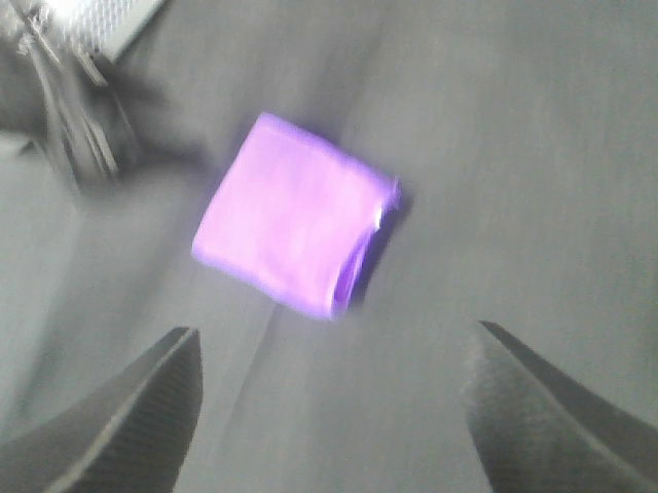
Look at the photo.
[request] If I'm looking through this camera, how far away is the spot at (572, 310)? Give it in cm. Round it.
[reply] approximately 38 cm
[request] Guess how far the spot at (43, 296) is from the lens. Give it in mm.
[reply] approximately 554 mm
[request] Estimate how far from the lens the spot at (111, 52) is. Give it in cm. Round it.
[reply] approximately 58 cm
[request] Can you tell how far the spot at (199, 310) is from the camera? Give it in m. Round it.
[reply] approximately 0.49 m
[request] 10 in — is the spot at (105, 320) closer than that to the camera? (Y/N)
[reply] N
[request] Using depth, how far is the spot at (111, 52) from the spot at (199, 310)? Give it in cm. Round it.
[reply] approximately 32 cm
